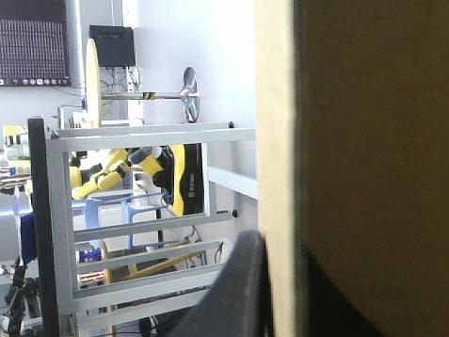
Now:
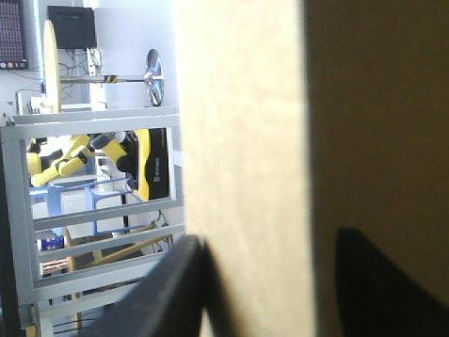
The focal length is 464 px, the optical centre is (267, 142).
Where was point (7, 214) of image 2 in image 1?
[49, 224]
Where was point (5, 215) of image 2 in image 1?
[47, 225]
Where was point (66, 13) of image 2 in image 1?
[107, 33]
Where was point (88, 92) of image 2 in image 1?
[126, 108]
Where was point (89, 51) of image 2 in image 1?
[128, 69]
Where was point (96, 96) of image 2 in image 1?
[134, 112]
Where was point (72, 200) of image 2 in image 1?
[109, 213]
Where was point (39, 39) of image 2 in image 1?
[81, 57]
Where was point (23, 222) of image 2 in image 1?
[64, 233]
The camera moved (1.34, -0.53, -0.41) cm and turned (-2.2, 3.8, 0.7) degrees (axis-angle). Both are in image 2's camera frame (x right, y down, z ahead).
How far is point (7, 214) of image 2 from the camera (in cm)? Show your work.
Same point in image 1: (49, 224)
Lens distortion: small
Without the rotation = (49, 224) rotated by (2.2, -3.8, -0.7) degrees = (13, 211)
Parallax in x = 13 - 7 = 6 px, too small to triangulate
Depth ≈ 105.1 cm
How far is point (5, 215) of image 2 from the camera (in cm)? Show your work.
Same point in image 1: (47, 225)
Lens distortion: small
Without the rotation = (47, 225) rotated by (2.2, -3.8, -0.7) degrees = (11, 212)
Parallax in x = 11 - 5 = 6 px, too small to triangulate
Depth ≈ 104.9 cm
